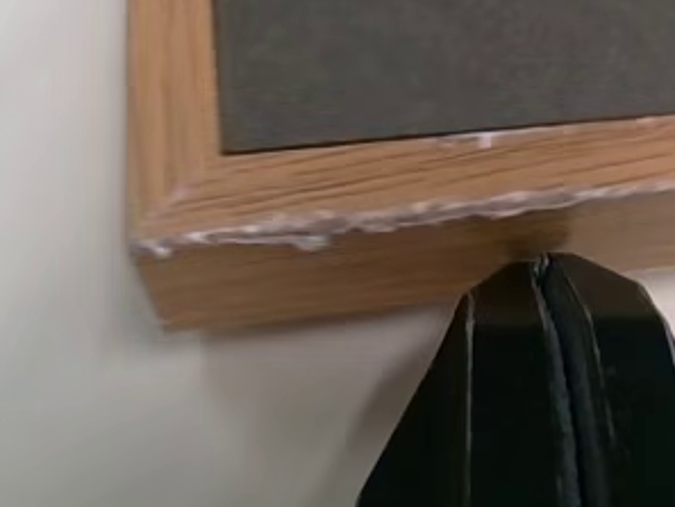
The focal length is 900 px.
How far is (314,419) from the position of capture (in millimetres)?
106

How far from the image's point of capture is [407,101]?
9.3 centimetres

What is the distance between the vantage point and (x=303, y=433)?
0.11m

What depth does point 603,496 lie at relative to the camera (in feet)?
0.20

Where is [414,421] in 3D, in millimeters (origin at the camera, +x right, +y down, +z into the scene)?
(6, 13, 71)

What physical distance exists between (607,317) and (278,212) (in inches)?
1.24

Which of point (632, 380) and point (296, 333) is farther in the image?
point (296, 333)

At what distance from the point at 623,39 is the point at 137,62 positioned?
0.05 metres

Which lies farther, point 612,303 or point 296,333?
point 296,333

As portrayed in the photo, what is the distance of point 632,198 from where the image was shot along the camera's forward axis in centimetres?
8.5

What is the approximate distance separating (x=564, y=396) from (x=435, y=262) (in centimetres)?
2.6

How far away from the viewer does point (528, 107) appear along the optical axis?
0.304 feet

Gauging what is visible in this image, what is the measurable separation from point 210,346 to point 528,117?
4.7 cm

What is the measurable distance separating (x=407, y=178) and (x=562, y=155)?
16 millimetres

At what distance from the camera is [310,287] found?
92 mm

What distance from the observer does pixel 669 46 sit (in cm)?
9.8

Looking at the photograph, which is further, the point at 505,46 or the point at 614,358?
the point at 505,46

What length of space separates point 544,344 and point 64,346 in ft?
0.21

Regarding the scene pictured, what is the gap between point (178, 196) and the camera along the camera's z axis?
0.282 ft

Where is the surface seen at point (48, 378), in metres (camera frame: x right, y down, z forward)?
(-0.033, 0.014, 0.111)

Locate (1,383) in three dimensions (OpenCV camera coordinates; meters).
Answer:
(-0.038, 0.015, 0.111)
